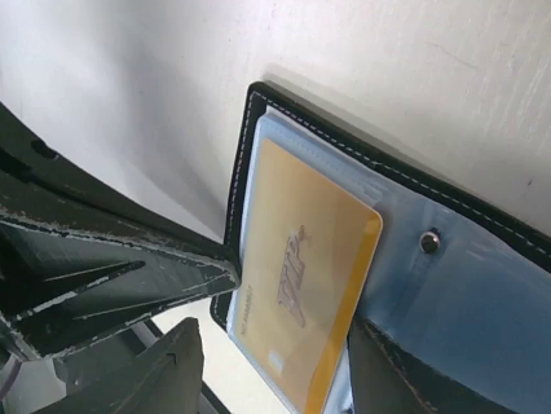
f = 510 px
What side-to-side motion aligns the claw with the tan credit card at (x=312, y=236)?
right 1.1 cm

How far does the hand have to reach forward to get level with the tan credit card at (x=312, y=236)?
around 2.4 cm

